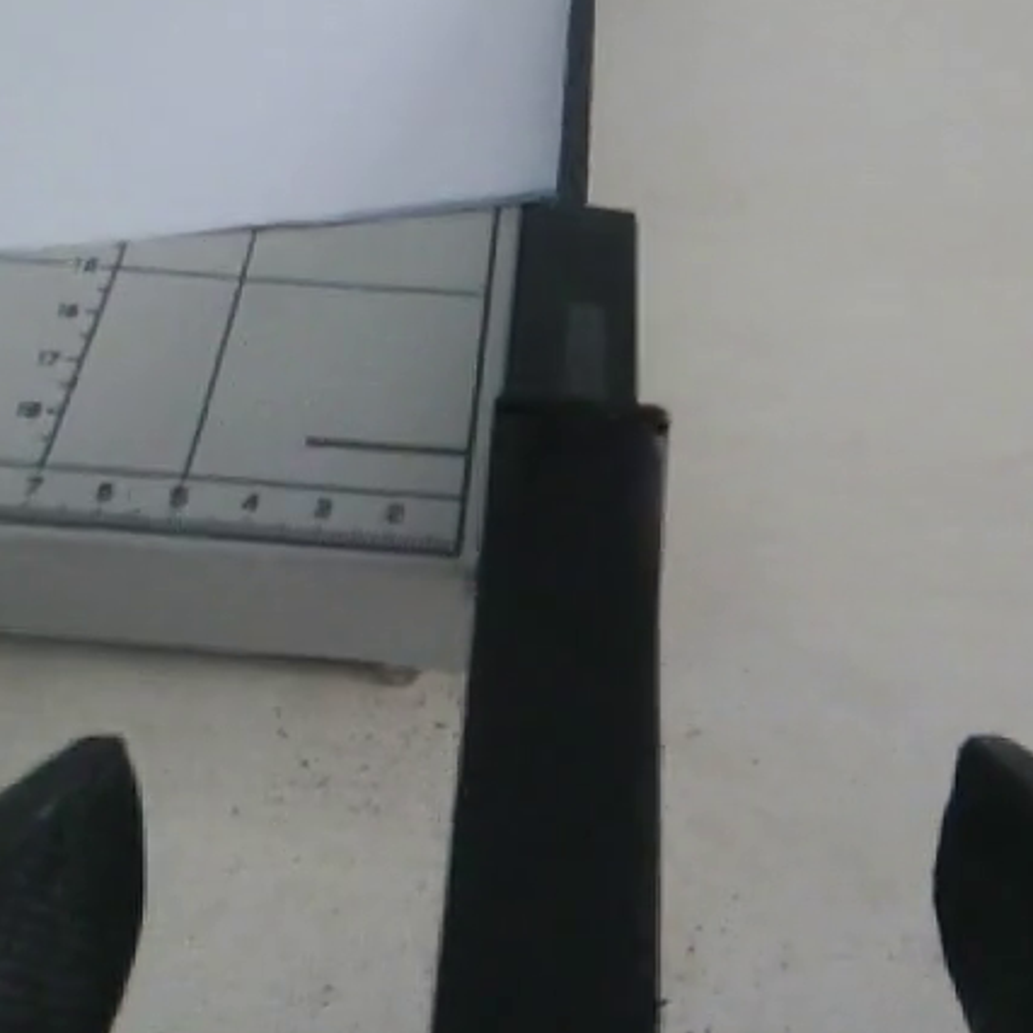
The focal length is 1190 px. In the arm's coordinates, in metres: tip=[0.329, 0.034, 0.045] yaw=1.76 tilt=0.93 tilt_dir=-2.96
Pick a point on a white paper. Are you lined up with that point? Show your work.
White paper: pixel (76, 105)
Going straight down, the gripper lands at: (547, 819)
Offset right in the picture: about -0.084 m
Offset up in the picture: about 0.137 m
Picture right, in the arm's axes = (cos(yaw), sin(yaw)) = (cos(1.76), sin(1.76)) = (-0.188, 0.982)
Picture up, in the arm's axes = (-sin(yaw), cos(yaw)) = (-0.982, -0.188)
Move = offset right * picture right + offset up * picture up = -0.084 * (-0.188, 0.982) + 0.137 * (-0.982, -0.188) = (-0.119, -0.108) m
Goal = tip + move = (0.329, 0.034) + (-0.119, -0.108) = (0.210, -0.074) m
Length of the move = sqrt((-0.119)^2 + (-0.108)^2) = 0.161 m
Lined up (within 0.02 m)? 0.161 >= 0.02, so no
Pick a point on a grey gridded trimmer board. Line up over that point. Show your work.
Grey gridded trimmer board: pixel (194, 441)
Going straight down, the gripper lands at: (547, 819)
Offset right in the picture: about -0.050 m
Offset up in the picture: about 0.063 m
Picture right, in the arm's axes = (cos(yaw), sin(yaw)) = (cos(1.76), sin(1.76)) = (-0.188, 0.982)
Picture up, in the arm's axes = (-sin(yaw), cos(yaw)) = (-0.982, -0.188)
Move = offset right * picture right + offset up * picture up = -0.050 * (-0.188, 0.982) + 0.063 * (-0.982, -0.188) = (-0.052, -0.061) m
Goal = tip + move = (0.329, 0.034) + (-0.052, -0.061) = (0.277, -0.027) m
Length of the move = sqrt((-0.052)^2 + (-0.061)^2) = 0.080 m
Lined up before moving (within 0.02 m)? 0.080 >= 0.02, so no
